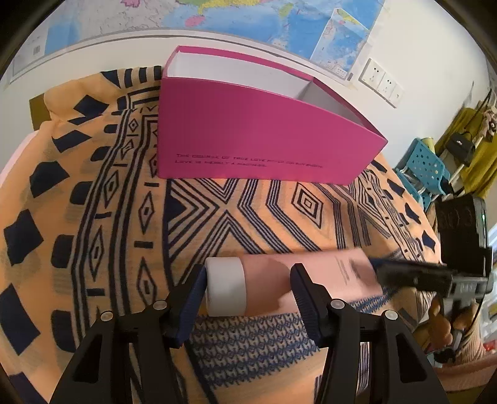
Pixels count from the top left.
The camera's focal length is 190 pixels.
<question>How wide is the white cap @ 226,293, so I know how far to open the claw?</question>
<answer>About 24 millimetres.</answer>
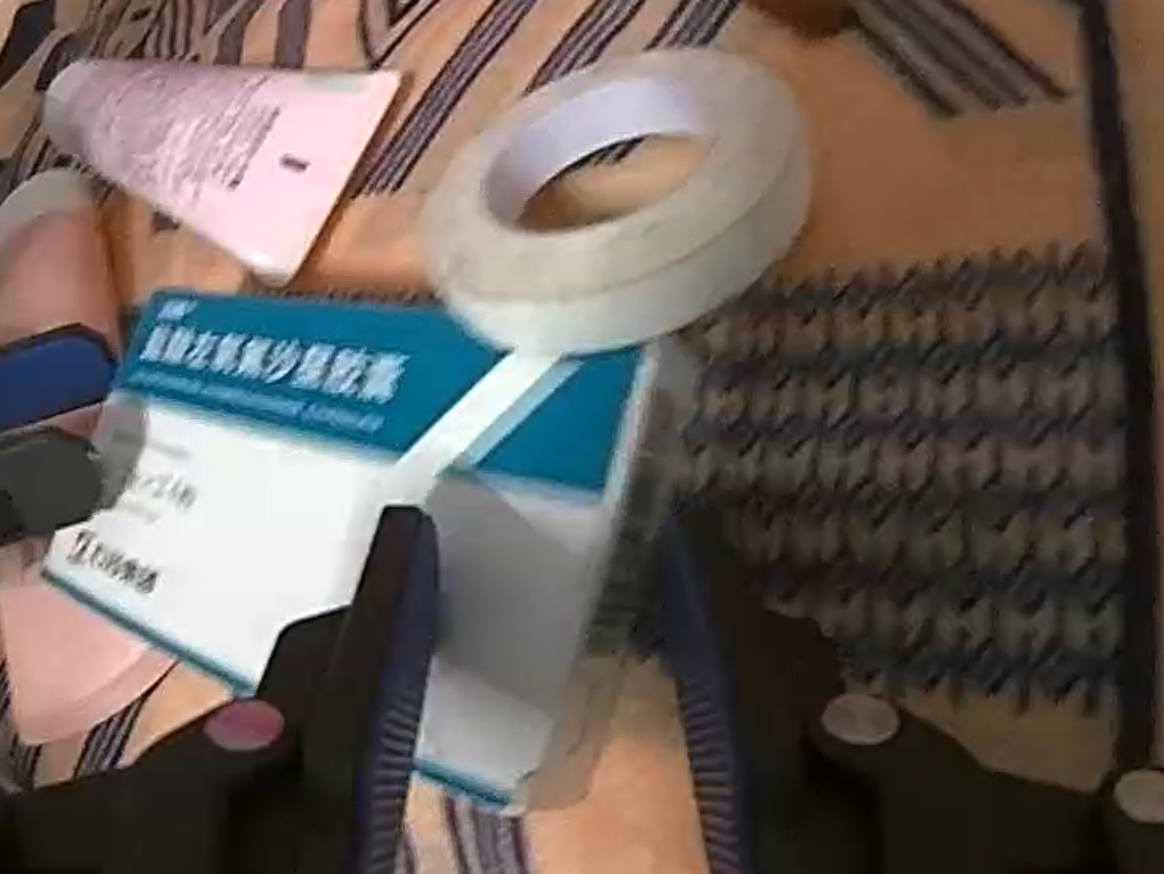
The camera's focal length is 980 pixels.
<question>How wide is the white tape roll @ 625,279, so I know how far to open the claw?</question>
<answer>About 57 millimetres.</answer>
